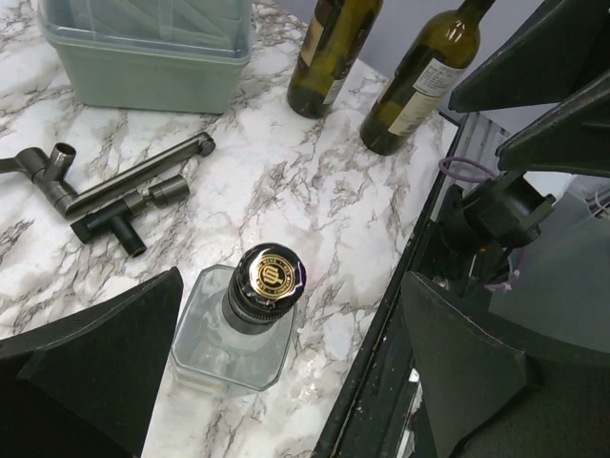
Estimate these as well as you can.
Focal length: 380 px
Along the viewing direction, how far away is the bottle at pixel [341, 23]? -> 44.6 cm
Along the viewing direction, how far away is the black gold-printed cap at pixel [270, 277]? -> 14.7 cm
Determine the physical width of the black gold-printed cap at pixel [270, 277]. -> 2.7 cm
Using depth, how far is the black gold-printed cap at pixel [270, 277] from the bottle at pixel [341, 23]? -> 40.6 cm
